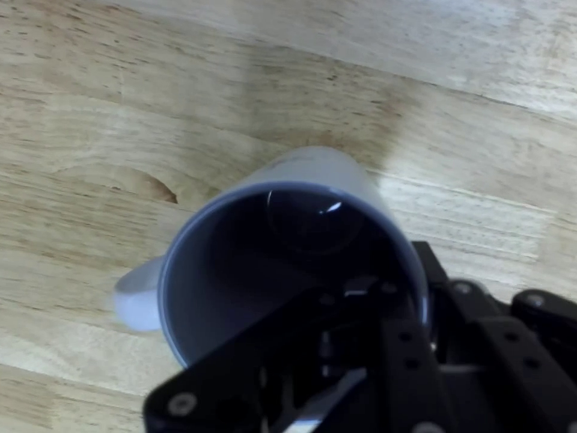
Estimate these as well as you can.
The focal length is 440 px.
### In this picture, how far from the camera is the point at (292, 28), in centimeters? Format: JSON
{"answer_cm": 23.2}

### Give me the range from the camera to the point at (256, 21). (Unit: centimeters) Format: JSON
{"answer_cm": 23.3}

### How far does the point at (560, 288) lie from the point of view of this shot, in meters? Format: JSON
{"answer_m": 0.258}

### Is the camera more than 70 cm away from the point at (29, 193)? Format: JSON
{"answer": false}

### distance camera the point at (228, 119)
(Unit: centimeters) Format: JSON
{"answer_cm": 25.2}

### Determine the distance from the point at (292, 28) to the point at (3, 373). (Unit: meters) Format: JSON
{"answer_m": 0.314}

